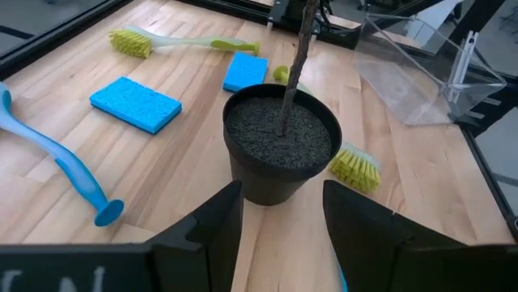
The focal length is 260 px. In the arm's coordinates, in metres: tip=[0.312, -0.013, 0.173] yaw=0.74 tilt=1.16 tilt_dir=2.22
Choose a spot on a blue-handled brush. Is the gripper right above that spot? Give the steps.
Blue-handled brush: at (61, 158)
Spot straight below the gripper: below the picture
Gap right in the picture ≈ -0.195 m
Gap up in the picture ≈ 0.123 m
Picture right, in the arm's axes = (cos(yaw), sin(yaw)) = (cos(0.74), sin(0.74)) = (0.738, 0.674)
Picture up, in the arm's axes = (-sin(yaw), cos(yaw)) = (-0.674, 0.738)
Move = gap right × picture right + gap up × picture up = -0.195 × (0.738, 0.674) + 0.123 × (-0.674, 0.738) = (-0.227, -0.041) m
New position = tip + move = (0.312, -0.013) + (-0.227, -0.041) = (0.085, -0.054) m
Distance to move = √((-0.227)² + (-0.041)²) = 0.231 m
Lined up (within 0.02 m)? 0.231 ≥ 0.02, so no
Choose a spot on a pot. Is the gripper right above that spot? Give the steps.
Pot: at (281, 143)
Spot straight below the gripper: below the picture
Gap right in the picture ≈ 0.027 m
Gap up in the picture ≈ 0.126 m
Picture right, in the arm's axes = (cos(yaw), sin(yaw)) = (cos(0.74), sin(0.74)) = (0.738, 0.674)
Picture up, in the arm's axes = (-sin(yaw), cos(yaw)) = (-0.674, 0.738)
Move = gap right × picture right + gap up × picture up = 0.027 × (0.738, 0.674) + 0.126 × (-0.674, 0.738) = (-0.065, 0.111) m
New position = tip + move = (0.312, -0.013) + (-0.065, 0.111) = (0.247, 0.098) m
Distance to move = √((-0.065)² + 0.111²) = 0.129 m
Lined up (within 0.02 m)? 0.129 ≥ 0.02, so no
